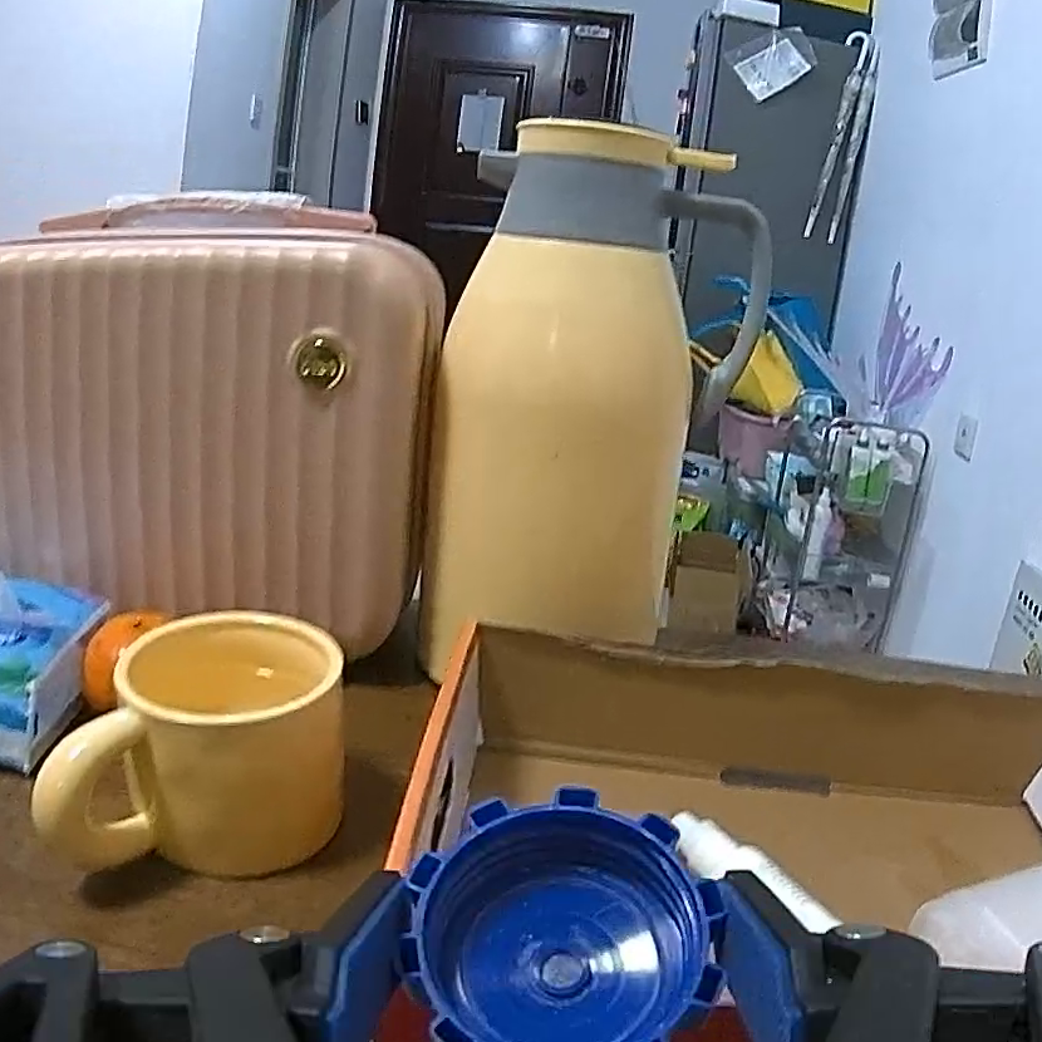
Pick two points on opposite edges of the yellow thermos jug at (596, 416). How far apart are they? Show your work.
True size ≈ 13.4 cm
Endpoints: (441, 382), (687, 436)
Size in the image = √((687 − 441)² + (436 − 382)²) = 252 px
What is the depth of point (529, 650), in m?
0.45
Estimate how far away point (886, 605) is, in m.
2.16
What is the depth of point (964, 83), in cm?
177.0
